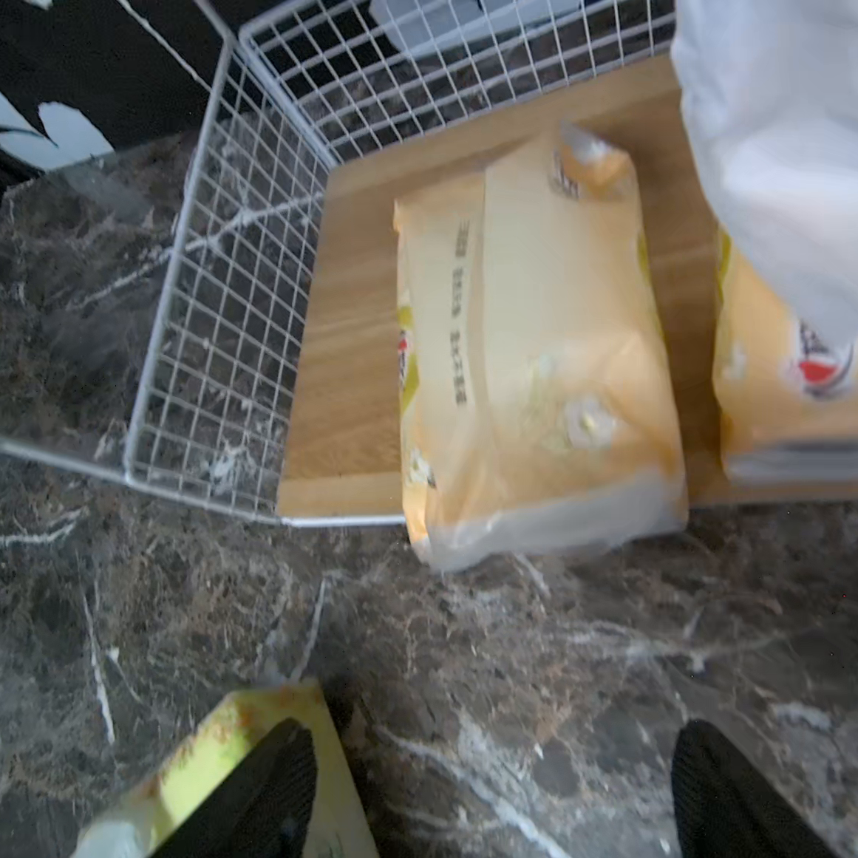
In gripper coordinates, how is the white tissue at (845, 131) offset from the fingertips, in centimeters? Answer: Right 8.3 centimeters, up 10.0 centimeters, forward 7.4 centimeters.
